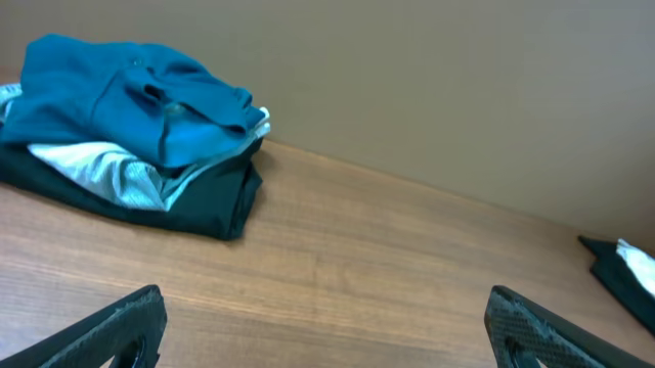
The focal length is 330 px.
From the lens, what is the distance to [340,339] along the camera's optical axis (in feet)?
1.033

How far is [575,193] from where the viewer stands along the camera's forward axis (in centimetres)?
72.5

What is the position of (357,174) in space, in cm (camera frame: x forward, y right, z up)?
(62.9, 5.6, 2.0)

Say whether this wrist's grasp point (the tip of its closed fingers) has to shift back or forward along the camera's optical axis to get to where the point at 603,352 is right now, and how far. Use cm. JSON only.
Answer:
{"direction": "back", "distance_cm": 3.5}

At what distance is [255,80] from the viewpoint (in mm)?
564

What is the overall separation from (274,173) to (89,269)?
287 millimetres

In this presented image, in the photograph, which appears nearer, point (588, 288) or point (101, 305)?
point (101, 305)

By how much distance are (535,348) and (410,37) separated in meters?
0.544

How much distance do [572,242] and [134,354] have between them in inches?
33.50

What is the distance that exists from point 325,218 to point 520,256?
362 mm

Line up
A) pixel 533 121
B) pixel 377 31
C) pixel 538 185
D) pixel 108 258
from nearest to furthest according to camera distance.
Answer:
pixel 108 258, pixel 377 31, pixel 533 121, pixel 538 185

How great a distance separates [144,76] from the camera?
1.306ft

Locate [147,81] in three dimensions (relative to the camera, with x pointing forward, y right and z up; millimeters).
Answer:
(394, -216, 124)

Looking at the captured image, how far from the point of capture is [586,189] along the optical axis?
0.720 metres

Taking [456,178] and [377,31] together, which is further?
[456,178]

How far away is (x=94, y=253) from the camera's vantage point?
303mm

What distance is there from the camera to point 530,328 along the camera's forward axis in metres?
0.075

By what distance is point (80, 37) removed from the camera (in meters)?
0.518

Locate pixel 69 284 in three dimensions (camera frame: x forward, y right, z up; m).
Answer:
(0.270, -0.213, -0.082)

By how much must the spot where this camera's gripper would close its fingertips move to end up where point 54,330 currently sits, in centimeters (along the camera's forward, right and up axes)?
(14.4, -19.8, -7.2)

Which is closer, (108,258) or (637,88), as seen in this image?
(108,258)

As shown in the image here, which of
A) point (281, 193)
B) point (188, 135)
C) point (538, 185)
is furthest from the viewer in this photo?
point (538, 185)

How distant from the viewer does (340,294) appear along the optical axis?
0.363m

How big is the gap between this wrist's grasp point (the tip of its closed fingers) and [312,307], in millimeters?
257

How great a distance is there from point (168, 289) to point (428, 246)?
1.177 feet

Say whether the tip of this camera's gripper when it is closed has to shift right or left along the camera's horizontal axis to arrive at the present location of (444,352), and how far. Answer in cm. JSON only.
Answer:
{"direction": "right", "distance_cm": 12.2}

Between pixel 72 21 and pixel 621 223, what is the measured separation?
1.173 m
